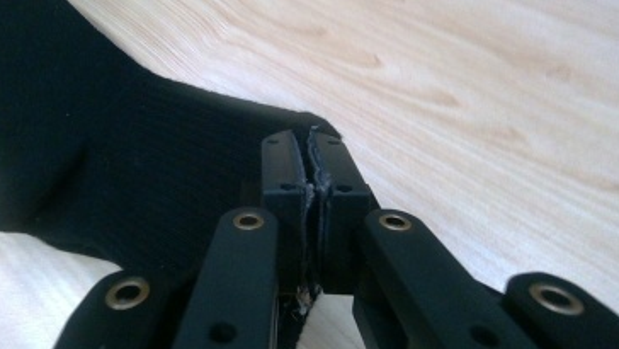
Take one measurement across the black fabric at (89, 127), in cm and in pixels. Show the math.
Real size ≈ 11.0 cm
Opposite edges: (32, 234), (127, 57)
Size in the image = √((127 − 32)² + (234 − 57)²) = 201 px
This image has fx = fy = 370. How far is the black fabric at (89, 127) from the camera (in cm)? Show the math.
Depth = focal length × real size / size in the image = 370 × 11.0 / 201 = 20.2 cm
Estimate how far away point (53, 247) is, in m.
0.172
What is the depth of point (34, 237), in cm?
17.5
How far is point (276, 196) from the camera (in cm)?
8.1
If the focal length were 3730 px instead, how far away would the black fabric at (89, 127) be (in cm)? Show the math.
Depth = focal length × real size / size in the image = 3730 × 11.0 / 201 = 204.1 cm
